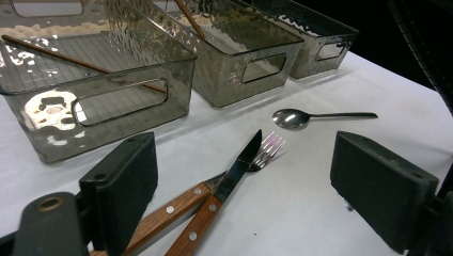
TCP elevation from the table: 105 mm.
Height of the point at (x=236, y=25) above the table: 39 mm.
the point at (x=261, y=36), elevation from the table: 47 mm.
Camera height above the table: 182 mm.
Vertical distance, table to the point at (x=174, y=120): 0 mm.
